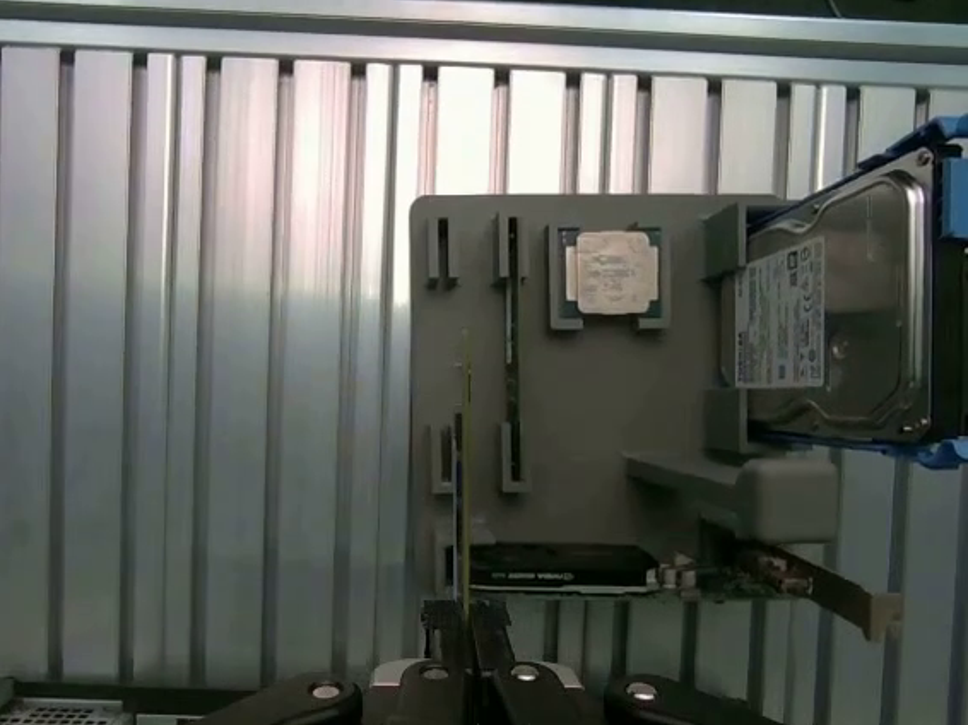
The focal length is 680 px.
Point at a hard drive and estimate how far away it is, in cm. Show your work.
Pixel: (844, 305)
Endpoints: (843, 183), (843, 440)
Size in pixels = 440 - 183 = 257 px
Physical size ≈ 10.2 cm
Depth = focal length × physical size / size in pixels = 680 × 10.2 / 257 = 27.0 cm
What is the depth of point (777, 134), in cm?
37.8
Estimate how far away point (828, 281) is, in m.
0.270
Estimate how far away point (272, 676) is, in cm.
37.3
